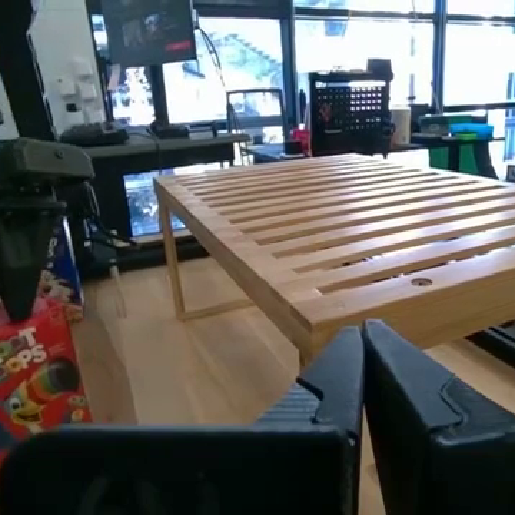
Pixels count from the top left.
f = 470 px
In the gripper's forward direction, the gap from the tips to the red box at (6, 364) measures 0.150 m.
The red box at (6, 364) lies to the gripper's left.
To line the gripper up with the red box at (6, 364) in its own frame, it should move 0.207 m left and 0.107 m down.
